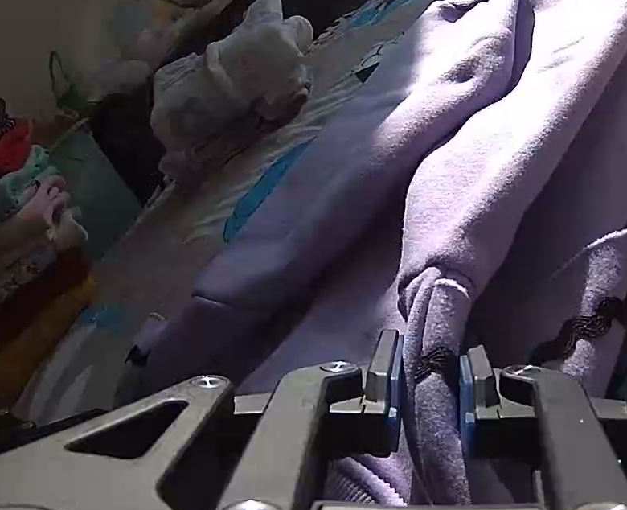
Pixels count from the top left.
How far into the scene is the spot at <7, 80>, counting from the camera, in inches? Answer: 65.9in.
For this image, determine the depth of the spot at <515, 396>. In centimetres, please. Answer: Looks like 9.6cm.
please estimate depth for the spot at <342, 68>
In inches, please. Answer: It's roughly 27.6in from the lens.
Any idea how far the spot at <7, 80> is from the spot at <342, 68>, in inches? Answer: Close to 56.8in.
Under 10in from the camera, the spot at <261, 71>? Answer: no
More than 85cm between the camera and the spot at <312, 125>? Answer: no
